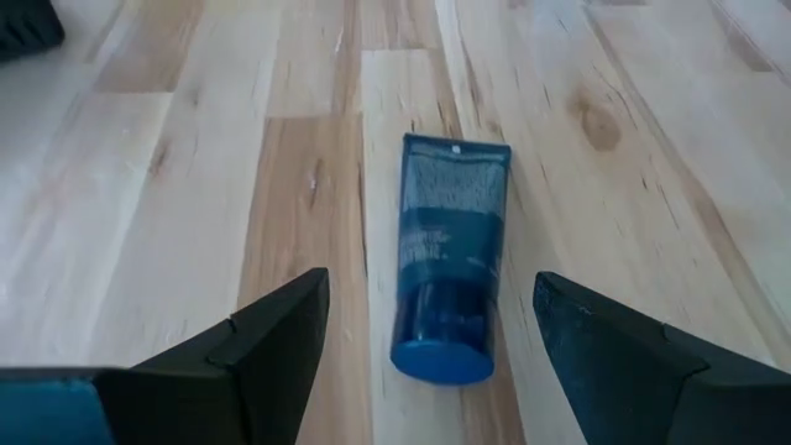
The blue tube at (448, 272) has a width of 3.1 centimetres.
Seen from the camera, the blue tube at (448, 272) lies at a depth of 11.4 centimetres.
